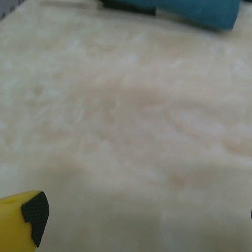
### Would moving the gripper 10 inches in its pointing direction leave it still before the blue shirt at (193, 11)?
no

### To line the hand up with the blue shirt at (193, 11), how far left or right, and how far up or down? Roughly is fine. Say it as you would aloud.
two inches right / three inches up

